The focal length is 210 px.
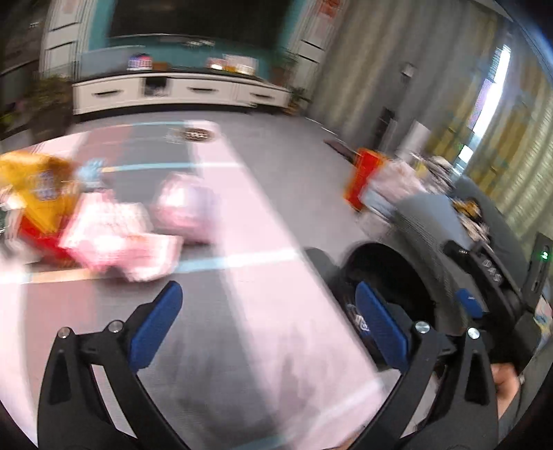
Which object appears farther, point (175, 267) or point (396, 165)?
point (396, 165)

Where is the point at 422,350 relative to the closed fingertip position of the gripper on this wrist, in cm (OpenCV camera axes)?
(5.3, 0.9, -8.2)

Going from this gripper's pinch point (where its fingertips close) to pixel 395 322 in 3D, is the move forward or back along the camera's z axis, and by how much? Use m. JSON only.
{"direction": "back", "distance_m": 0.063}

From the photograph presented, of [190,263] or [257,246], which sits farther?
[257,246]

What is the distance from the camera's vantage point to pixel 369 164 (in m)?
1.093

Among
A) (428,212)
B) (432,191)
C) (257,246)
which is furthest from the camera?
(432,191)

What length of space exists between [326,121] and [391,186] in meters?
1.849

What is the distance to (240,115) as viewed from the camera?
1853 millimetres

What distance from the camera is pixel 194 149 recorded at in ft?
1.313

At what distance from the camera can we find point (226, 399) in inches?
5.43

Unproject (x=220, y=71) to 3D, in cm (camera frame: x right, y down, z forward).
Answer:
(-45.3, -141.1, 158.5)

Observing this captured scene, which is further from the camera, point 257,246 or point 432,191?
point 432,191

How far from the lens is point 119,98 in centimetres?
117.2

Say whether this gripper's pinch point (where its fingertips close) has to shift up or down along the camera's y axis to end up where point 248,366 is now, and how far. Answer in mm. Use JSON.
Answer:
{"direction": "down", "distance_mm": 102}

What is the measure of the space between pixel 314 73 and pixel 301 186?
6.336 feet

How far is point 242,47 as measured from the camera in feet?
5.160

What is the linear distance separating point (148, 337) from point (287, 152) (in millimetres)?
1584

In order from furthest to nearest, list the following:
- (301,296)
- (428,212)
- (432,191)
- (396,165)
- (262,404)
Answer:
(432,191), (396,165), (428,212), (301,296), (262,404)

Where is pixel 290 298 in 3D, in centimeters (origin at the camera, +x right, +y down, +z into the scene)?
(2.5, 8.8, 23.6)

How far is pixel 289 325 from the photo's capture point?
21.1 cm

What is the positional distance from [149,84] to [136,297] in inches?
72.86

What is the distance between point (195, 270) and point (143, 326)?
6.48 inches

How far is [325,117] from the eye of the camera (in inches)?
93.50

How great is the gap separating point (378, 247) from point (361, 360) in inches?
8.46

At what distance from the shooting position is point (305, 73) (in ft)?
6.937

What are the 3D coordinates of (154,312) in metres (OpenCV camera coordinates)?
(-0.048, 0.038, 0.074)

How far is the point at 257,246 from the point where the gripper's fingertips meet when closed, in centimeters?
14.7
